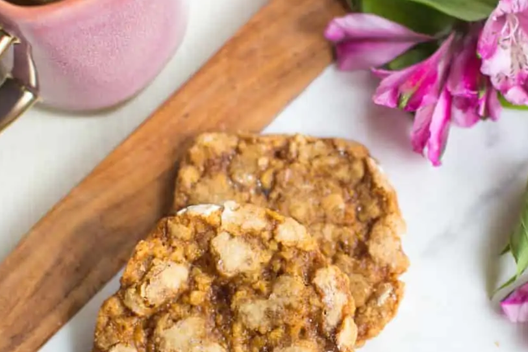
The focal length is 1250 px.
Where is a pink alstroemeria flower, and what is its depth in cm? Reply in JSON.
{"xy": [422, 99], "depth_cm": 46.1}
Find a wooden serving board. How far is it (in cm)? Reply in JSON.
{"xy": [140, 186], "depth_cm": 47.4}
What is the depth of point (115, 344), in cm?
44.6
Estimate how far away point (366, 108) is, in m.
0.483
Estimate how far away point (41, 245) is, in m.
0.469
